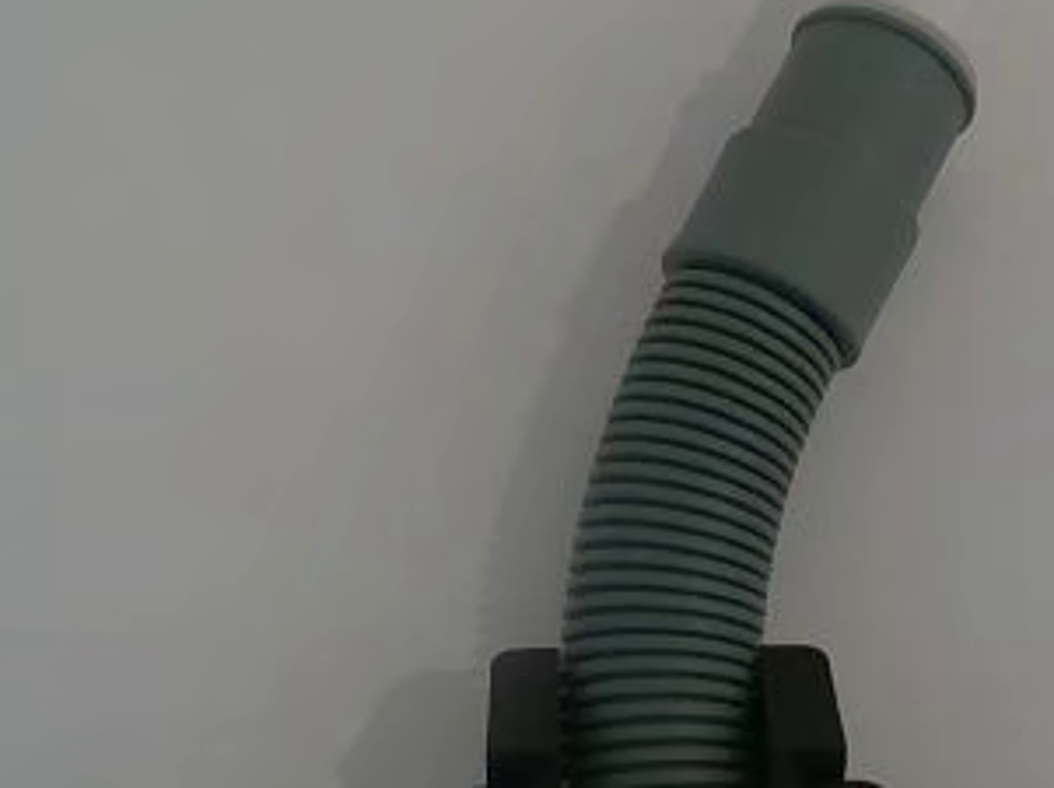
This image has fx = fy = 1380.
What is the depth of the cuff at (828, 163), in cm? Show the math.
True size ≈ 2.3 cm
Endpoints: (750, 122), (920, 212)
Size in pixels = sqrt((920 - 750)^2 + (212 - 122)^2) = 192 px
Depth = focal length * true size / size in pixels = 1380 * 2.3 / 192 = 16.5 cm
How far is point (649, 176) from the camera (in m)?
0.165
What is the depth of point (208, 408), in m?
0.156
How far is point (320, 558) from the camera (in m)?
0.155
